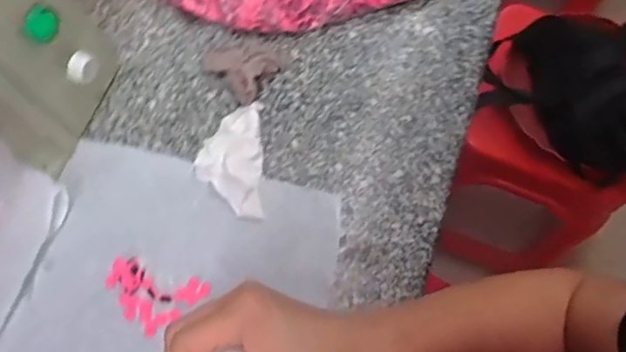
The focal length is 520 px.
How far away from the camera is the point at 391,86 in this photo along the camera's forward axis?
1.739 feet

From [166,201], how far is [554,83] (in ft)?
1.879

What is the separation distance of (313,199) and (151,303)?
0.172 m

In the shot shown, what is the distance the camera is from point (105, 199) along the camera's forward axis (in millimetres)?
486

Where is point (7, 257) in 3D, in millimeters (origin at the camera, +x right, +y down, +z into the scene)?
(-265, 71, 454)

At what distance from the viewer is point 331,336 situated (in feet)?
0.961

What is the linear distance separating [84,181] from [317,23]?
27.8 centimetres

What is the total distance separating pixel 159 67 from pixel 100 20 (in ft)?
0.301

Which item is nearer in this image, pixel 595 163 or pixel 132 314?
pixel 132 314

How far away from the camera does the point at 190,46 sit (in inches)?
21.22

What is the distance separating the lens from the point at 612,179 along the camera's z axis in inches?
27.35

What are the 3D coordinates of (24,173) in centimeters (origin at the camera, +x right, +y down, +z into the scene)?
(-25.9, -0.2, 46.9)

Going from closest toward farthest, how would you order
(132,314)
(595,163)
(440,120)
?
(132,314), (440,120), (595,163)

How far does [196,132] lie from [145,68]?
9.0 cm

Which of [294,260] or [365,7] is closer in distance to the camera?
[294,260]

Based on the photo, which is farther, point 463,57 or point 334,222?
point 463,57

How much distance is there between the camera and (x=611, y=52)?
0.714 metres

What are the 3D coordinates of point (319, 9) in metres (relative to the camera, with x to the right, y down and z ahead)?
(0.007, -0.172, 0.537)

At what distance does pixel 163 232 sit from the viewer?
0.478 meters

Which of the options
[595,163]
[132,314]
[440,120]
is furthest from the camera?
[595,163]

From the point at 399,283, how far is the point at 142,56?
1.120ft

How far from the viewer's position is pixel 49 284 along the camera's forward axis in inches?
18.04

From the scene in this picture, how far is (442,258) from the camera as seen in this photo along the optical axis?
3.862 ft
